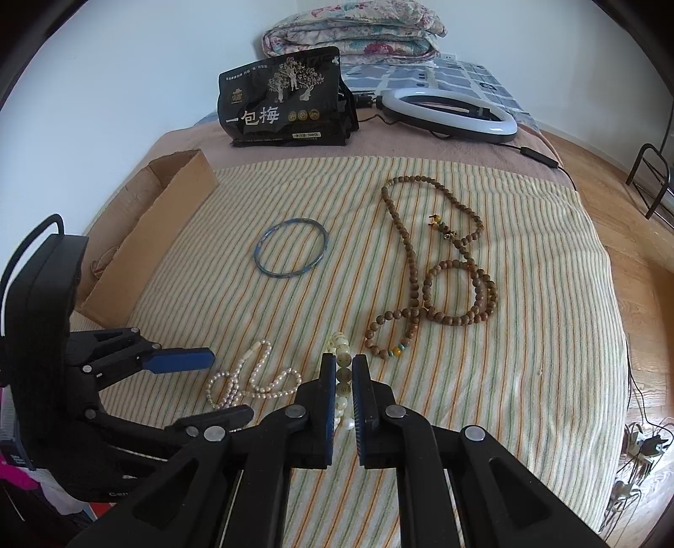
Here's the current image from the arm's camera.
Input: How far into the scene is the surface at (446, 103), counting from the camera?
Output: 399 millimetres.
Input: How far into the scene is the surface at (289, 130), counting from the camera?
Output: 330 millimetres.
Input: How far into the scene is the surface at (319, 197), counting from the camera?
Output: 264 millimetres.
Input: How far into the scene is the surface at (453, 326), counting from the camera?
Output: 178 millimetres.
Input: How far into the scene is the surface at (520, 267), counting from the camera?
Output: 190 millimetres.
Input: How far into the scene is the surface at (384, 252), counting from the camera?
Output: 217 millimetres.
